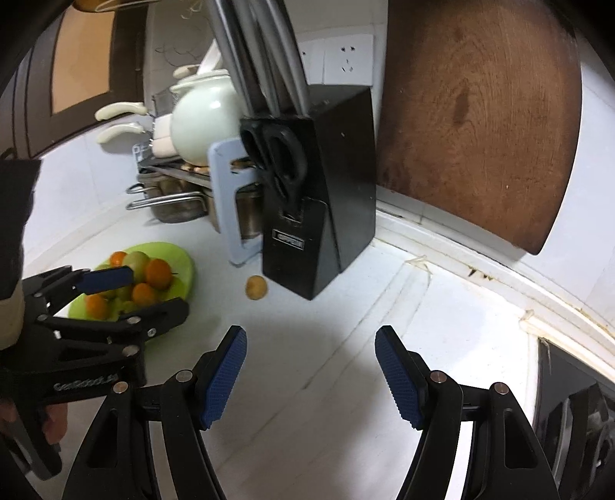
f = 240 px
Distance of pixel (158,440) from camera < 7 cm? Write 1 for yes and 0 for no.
0
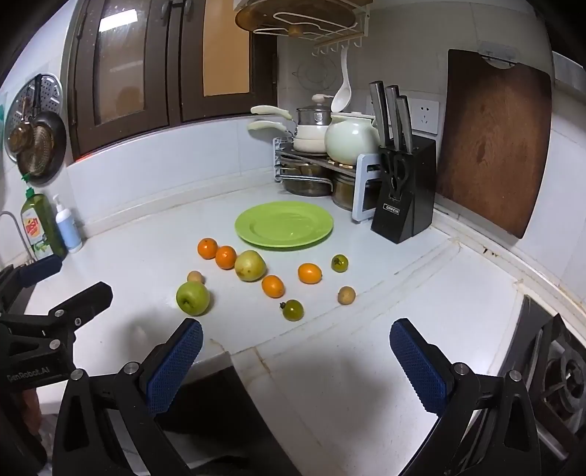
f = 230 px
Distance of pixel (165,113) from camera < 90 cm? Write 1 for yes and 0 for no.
1
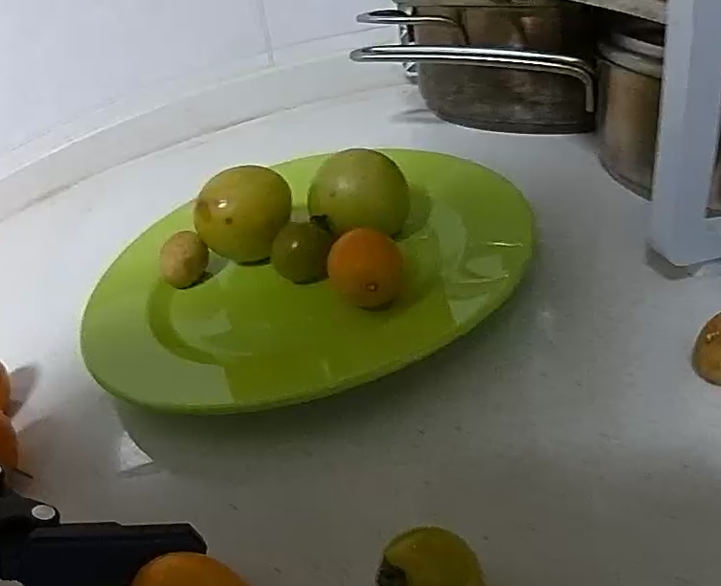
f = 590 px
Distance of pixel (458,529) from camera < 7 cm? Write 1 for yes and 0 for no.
0
